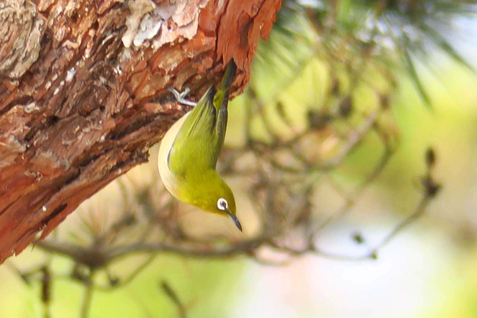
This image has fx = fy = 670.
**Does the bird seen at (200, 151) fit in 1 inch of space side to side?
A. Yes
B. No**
B

